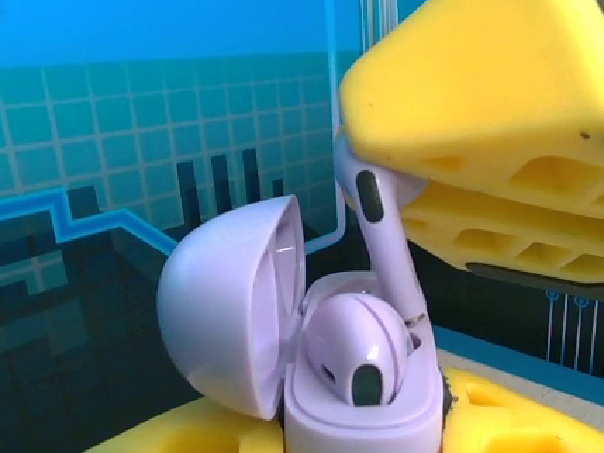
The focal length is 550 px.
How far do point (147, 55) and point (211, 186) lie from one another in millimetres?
155

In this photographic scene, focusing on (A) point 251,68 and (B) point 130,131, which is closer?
(B) point 130,131

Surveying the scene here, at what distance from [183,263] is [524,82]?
4.7 cm

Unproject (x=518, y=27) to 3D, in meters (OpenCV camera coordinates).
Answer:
(0.027, -0.025, 0.064)

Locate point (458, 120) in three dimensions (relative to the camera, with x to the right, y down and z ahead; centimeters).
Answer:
(2.0, -1.4, 6.8)

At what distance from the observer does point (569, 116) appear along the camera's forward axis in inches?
2.34

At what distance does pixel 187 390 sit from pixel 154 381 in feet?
0.16

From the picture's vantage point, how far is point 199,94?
597 mm

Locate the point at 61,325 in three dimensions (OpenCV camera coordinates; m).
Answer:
(-0.223, 0.092, 0.537)

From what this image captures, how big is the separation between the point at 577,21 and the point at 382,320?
0.04m

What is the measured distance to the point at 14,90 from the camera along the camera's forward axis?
47.8 centimetres

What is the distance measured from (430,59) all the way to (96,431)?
23.45 inches

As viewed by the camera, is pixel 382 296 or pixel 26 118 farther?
pixel 26 118

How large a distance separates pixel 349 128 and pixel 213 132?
0.56 m

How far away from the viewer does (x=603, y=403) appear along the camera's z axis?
23.95 inches

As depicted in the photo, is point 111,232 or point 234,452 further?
point 111,232

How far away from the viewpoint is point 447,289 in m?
0.80

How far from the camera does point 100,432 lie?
0.58 m

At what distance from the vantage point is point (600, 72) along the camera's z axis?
58 millimetres

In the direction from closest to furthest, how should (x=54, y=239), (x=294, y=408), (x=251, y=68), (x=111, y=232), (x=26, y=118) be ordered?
(x=294, y=408), (x=26, y=118), (x=54, y=239), (x=111, y=232), (x=251, y=68)

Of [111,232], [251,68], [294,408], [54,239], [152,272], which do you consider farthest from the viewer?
[251,68]

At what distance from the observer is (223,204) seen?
2.105 feet

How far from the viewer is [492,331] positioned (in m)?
0.76
